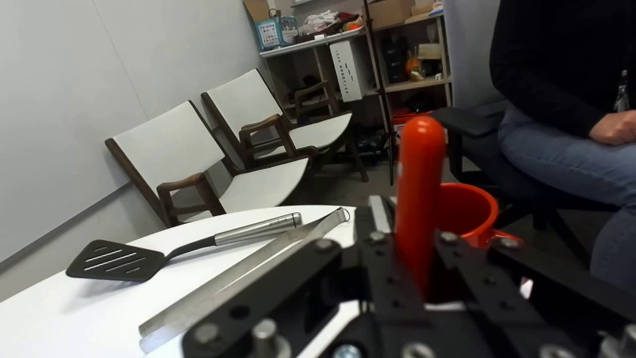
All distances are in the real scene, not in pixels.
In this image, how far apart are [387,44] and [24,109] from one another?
1791mm

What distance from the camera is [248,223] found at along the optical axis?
56.8 centimetres

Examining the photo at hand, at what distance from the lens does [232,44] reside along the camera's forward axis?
224.6cm

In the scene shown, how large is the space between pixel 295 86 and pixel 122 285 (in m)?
2.478

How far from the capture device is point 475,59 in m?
1.218

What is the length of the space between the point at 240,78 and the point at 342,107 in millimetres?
720

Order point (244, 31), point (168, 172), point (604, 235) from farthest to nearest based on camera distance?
point (244, 31)
point (168, 172)
point (604, 235)

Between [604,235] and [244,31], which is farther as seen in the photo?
[244,31]

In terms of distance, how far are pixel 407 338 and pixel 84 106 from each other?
1638mm

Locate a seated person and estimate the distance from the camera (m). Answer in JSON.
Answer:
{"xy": [561, 90], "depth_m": 0.954}

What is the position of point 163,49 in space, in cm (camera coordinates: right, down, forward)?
(-74.3, -62.2, 175.6)

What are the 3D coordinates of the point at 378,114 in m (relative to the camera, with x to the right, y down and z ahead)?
(0.419, -0.439, 2.486)

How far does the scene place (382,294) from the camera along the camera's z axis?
0.303ft

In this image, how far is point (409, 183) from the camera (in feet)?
0.366

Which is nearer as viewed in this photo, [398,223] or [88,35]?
[398,223]

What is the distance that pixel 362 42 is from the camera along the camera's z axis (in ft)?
7.195

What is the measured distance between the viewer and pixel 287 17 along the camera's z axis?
2336 millimetres

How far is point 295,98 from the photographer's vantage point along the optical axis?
2310 millimetres
